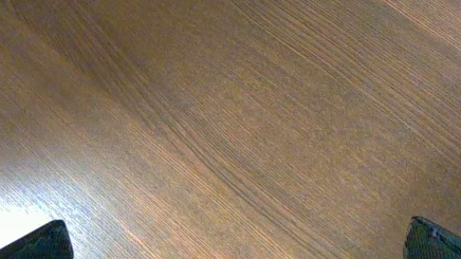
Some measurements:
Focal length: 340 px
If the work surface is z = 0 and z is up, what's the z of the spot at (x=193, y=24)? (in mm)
0
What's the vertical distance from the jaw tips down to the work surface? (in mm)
274
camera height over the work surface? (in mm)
373
